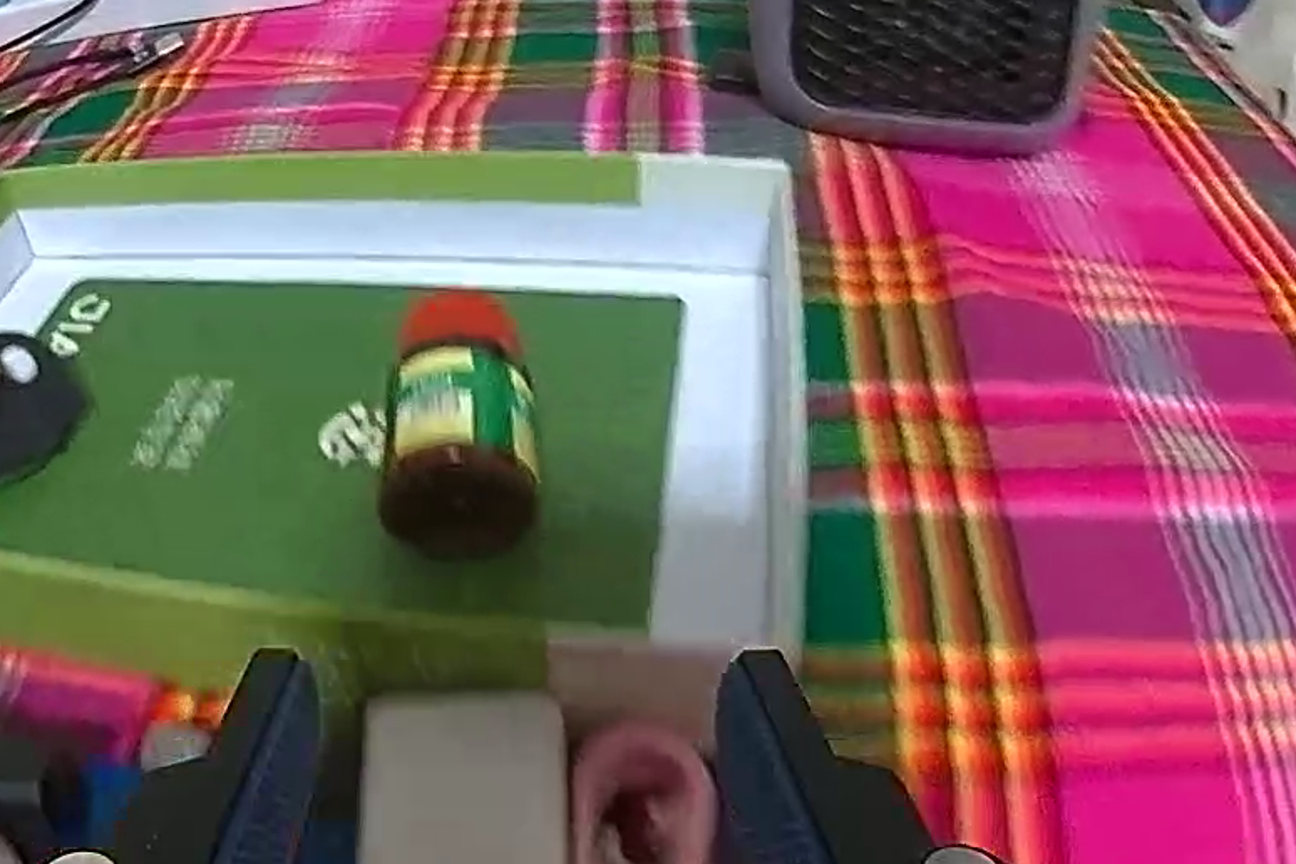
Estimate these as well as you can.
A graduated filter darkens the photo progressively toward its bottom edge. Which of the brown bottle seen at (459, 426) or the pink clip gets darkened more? the pink clip
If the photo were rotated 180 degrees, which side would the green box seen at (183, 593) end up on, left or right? right
